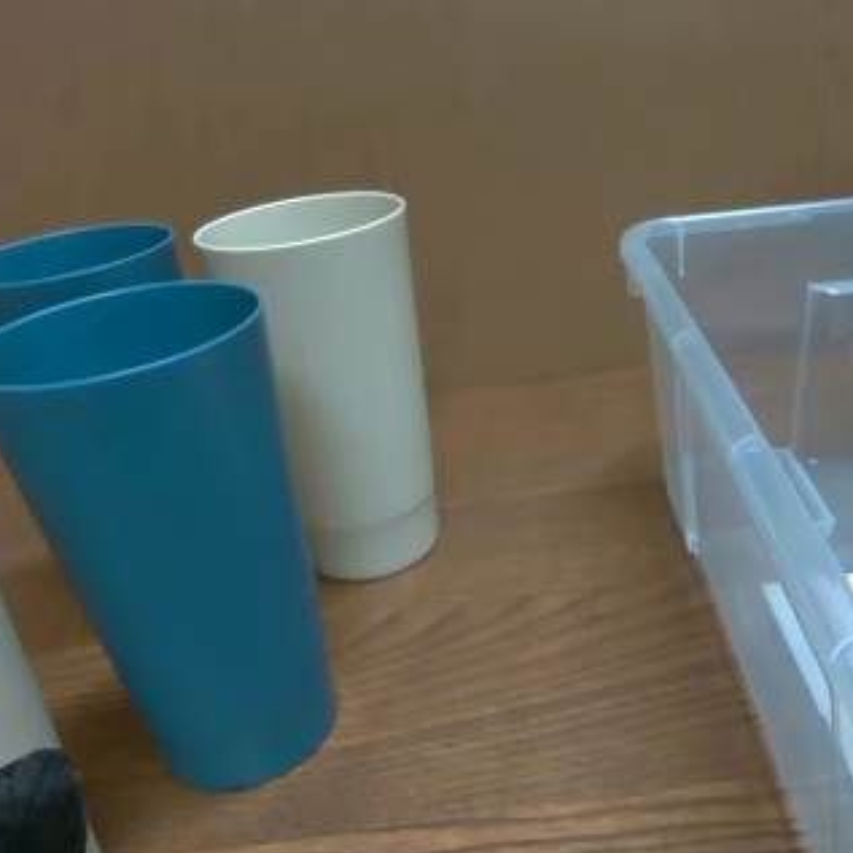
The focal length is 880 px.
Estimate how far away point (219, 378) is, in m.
0.248
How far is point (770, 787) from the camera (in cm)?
29.6
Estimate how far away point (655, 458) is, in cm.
50.4
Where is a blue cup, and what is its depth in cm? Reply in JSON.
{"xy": [119, 386], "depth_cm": 23.1}
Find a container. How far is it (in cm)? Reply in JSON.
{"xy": [819, 300], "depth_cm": 43.6}
